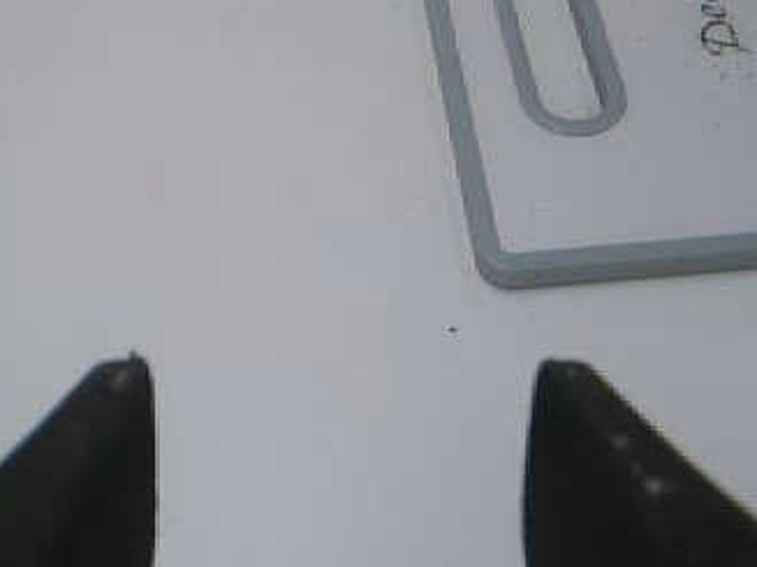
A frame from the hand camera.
[request] hmm, the board at (x=498, y=179)... left of my hand or right?
[reply] right
[request] How far should the end effector advance along its axis to be level with the board at (x=498, y=179) (millimetres)?
[reply] 286
